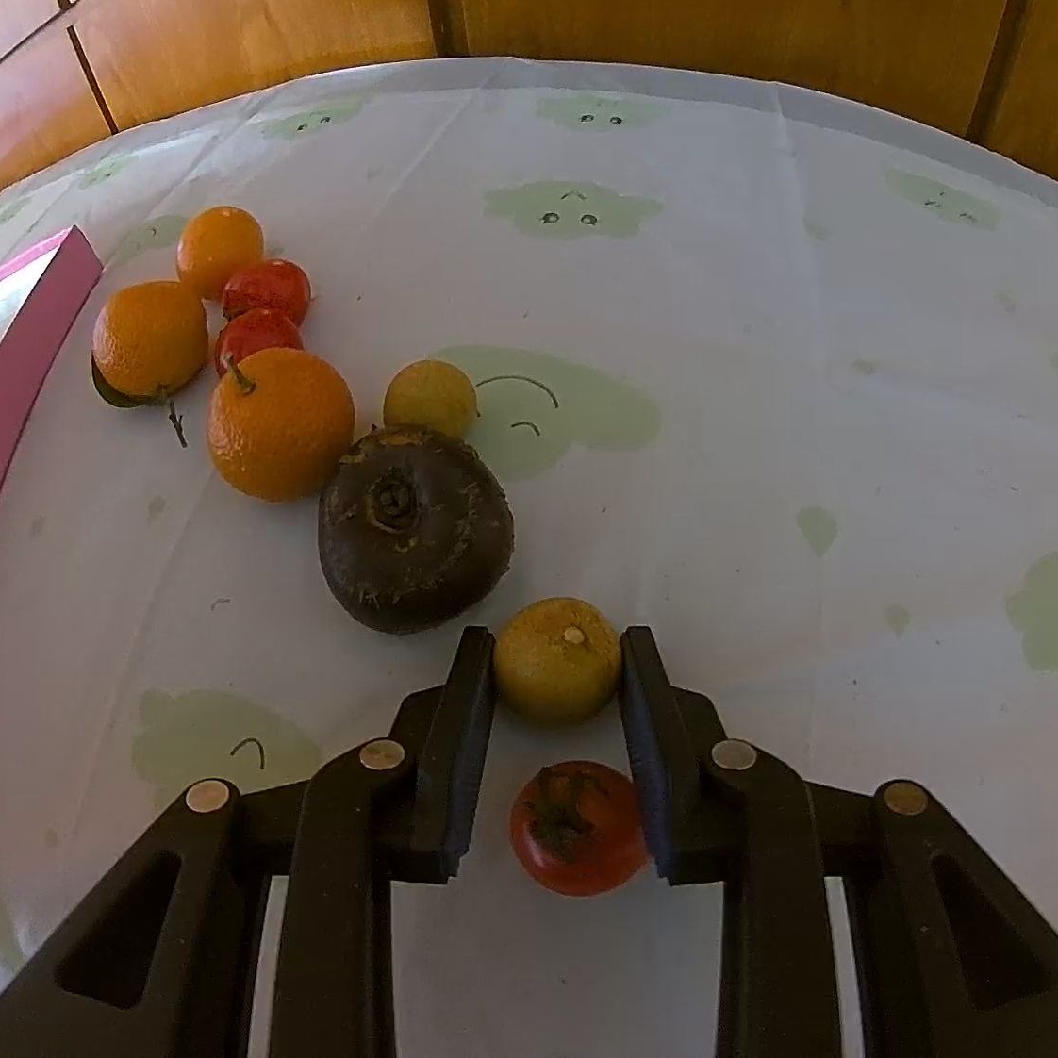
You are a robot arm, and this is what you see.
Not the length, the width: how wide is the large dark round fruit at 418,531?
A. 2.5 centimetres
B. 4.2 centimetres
B.

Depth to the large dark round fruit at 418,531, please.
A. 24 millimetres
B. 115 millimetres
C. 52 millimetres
B.

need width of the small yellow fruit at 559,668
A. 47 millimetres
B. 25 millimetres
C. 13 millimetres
B.

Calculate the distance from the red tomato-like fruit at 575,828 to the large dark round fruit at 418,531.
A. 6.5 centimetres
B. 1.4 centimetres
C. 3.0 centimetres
A.

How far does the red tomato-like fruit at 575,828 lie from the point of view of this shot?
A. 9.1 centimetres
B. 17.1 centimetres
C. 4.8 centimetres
A.

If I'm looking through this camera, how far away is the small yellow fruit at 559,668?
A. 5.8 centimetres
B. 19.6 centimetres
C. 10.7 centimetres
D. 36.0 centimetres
C.

